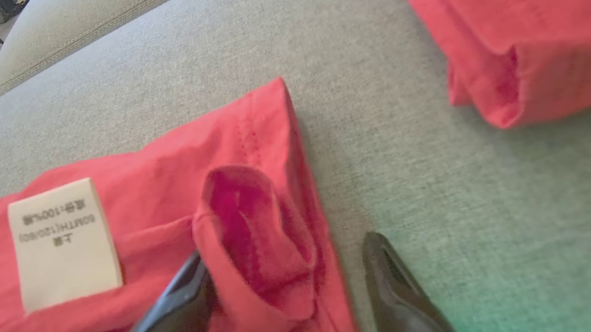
Q1. Estimate depth: the point at (577,269). Answer in cm. Round it.
A1. 8 centimetres

Q2. How far away from the viewer does the point at (13,15) sit? Answer in cm. Round it.
A2. 260 centimetres

Q3. Tell me the distance between the camera and the point at (7,271). Answer in cm. Round it.
A3. 11 centimetres

